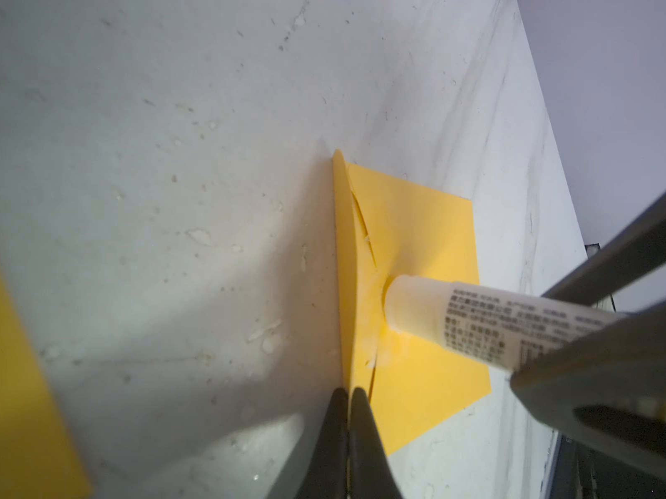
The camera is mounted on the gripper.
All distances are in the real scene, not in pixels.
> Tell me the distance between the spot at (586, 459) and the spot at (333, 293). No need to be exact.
About 0.27 meters
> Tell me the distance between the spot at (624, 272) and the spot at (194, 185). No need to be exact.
About 0.12 meters
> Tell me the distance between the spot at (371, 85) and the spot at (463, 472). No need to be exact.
About 0.19 meters
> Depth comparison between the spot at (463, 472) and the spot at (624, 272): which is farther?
The spot at (463, 472)
